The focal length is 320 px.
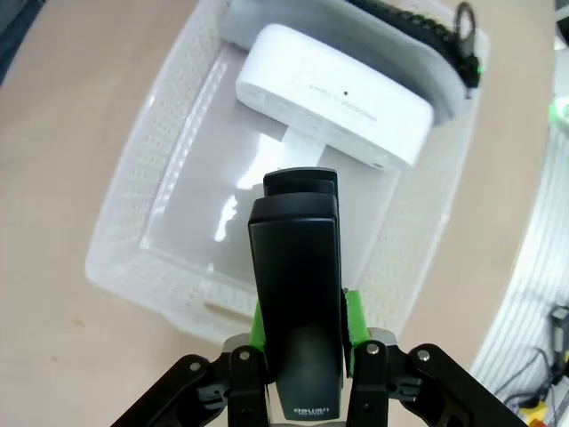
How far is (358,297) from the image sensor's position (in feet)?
0.435

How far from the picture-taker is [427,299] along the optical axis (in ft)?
0.974

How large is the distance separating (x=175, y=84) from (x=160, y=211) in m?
0.105

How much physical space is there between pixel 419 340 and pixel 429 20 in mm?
287

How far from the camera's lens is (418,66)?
0.182m

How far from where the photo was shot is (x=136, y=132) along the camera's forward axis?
0.567 feet

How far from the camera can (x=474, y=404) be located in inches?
2.83

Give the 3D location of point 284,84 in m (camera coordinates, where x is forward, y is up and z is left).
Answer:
(0.189, 0.092, 0.004)

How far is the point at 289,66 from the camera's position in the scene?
18.8 centimetres

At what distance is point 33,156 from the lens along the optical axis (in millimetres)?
225

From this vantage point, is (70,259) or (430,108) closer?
(430,108)

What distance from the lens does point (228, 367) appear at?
99mm

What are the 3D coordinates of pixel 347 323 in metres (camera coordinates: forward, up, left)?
(0.120, -0.037, -0.022)

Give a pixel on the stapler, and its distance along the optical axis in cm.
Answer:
(296, 294), 11.0 cm

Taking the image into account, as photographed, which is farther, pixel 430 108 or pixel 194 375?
pixel 430 108

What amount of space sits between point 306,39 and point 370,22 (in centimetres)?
4.4

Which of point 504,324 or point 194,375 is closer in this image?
point 194,375

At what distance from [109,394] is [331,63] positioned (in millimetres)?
349
